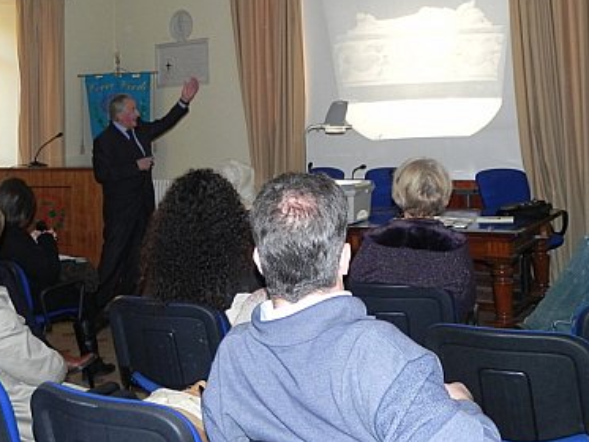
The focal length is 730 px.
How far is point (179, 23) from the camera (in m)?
7.54
